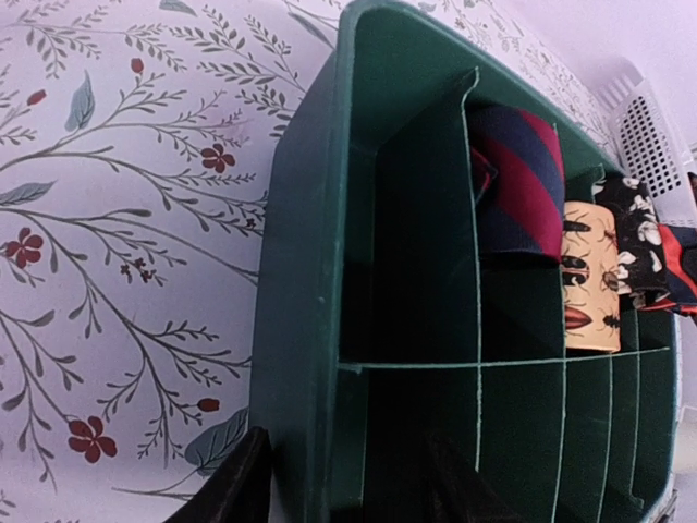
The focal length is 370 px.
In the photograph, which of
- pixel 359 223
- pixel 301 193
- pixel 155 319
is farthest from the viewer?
pixel 359 223

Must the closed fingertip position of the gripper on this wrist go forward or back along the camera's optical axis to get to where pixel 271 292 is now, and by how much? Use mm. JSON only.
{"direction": "forward", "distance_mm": 27}

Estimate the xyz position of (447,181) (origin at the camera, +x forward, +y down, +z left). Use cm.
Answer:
(13.2, -2.8, -3.8)

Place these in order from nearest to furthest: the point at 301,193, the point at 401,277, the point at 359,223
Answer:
the point at 301,193 < the point at 401,277 < the point at 359,223

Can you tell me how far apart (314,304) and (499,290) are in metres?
0.118

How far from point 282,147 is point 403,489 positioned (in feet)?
0.476

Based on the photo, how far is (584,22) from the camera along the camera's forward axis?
1.220 feet

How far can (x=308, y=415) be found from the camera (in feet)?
0.225

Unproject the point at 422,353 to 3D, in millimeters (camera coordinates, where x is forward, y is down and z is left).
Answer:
(128, 35, -27)

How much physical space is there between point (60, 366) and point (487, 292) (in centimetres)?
18.5

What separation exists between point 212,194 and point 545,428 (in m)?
0.174

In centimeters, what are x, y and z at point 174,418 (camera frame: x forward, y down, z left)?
(12.1, 6.1, 6.5)

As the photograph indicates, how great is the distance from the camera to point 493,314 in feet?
0.537

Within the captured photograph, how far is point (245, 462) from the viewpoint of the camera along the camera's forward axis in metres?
0.073

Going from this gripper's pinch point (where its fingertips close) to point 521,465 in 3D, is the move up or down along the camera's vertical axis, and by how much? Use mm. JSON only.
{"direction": "down", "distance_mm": 42}

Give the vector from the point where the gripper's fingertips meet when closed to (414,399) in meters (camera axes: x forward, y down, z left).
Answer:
(0.034, 0.000, -0.025)

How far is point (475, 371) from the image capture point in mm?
106

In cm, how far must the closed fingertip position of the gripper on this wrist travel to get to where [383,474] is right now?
5.8

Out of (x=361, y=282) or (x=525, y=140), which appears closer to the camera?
(x=525, y=140)

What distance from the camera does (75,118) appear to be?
0.122 metres

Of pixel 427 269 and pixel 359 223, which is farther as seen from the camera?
pixel 359 223

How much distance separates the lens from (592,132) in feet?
1.350

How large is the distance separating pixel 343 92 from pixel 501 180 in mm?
82

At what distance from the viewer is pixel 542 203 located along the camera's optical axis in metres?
0.132

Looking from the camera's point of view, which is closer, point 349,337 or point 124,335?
point 124,335

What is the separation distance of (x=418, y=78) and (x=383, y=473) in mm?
162

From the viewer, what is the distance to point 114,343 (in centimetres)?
11.7
